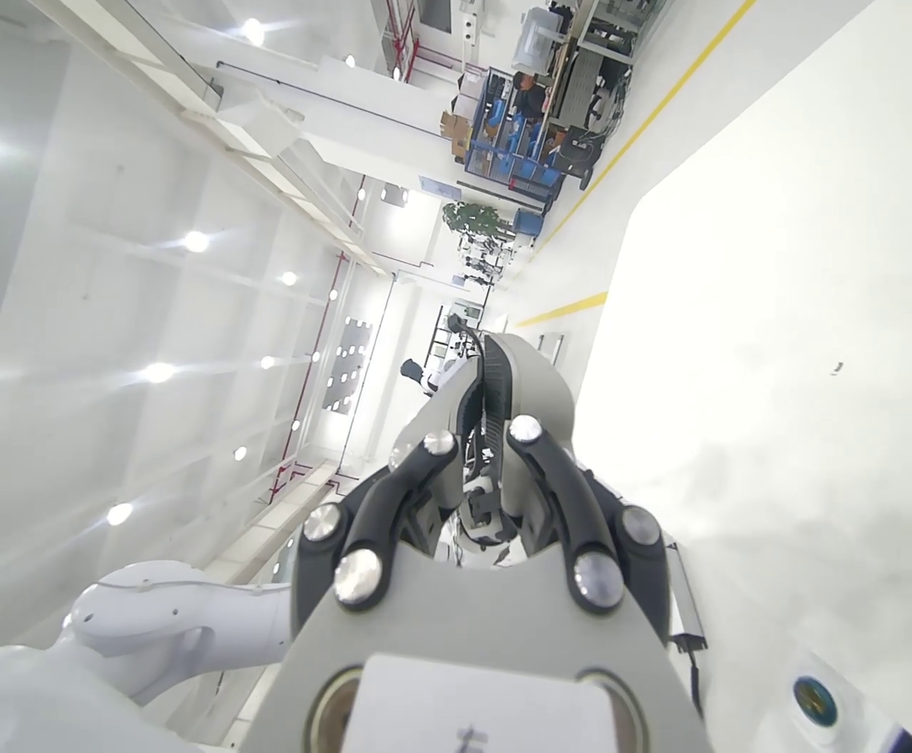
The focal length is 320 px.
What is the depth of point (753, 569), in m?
0.279
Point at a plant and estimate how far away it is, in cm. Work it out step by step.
Position in the image: (464, 218)
Edges: (443, 216), (500, 221)
Span in the image = √((500 - 443)² + (221 - 216)²) = 57 px
Actual span ≈ 95.5 cm
Distance = focal length · actual span / span in the image = 320 · 95.5 / 57 = 536.1 cm
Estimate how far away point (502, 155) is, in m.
4.243
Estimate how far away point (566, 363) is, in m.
2.738
